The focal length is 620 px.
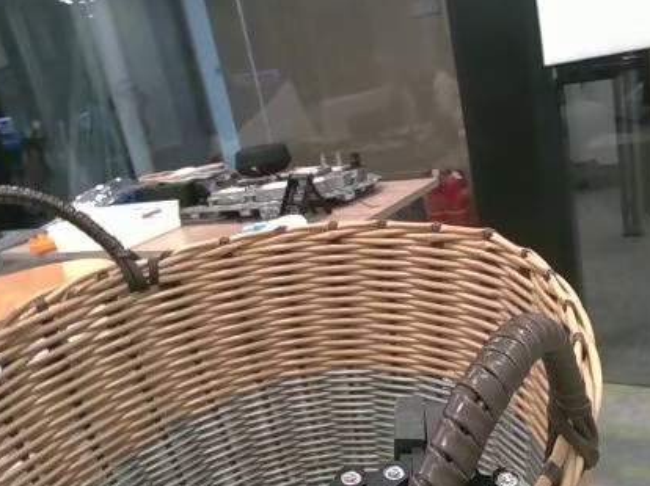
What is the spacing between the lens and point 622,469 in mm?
1515

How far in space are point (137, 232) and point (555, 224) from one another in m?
1.27

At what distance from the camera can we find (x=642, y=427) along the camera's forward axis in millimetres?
1650

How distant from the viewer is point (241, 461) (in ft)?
1.47

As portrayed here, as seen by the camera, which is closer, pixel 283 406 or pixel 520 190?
pixel 283 406

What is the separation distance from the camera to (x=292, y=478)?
452mm

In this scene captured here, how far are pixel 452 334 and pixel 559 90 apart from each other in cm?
148.4

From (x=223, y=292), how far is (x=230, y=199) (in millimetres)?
1547

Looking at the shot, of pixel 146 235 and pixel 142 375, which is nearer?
pixel 142 375

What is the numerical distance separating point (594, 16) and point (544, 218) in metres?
0.59

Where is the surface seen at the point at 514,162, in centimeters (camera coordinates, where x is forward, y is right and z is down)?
(182.9, 57.1, -24.4)

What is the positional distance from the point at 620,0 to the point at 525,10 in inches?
9.99

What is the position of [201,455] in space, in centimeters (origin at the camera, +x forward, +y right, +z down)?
(44.1, -8.6, 14.9)

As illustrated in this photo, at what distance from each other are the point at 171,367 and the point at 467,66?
1.60 m

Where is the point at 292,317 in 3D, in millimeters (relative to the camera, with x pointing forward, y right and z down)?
(442, -22, 53)

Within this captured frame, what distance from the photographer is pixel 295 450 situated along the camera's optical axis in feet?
1.48

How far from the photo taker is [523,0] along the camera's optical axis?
1.65m

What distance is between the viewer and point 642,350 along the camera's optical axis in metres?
1.81

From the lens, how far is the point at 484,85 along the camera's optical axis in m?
1.81

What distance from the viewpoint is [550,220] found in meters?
1.82

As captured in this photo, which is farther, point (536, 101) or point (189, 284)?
point (536, 101)
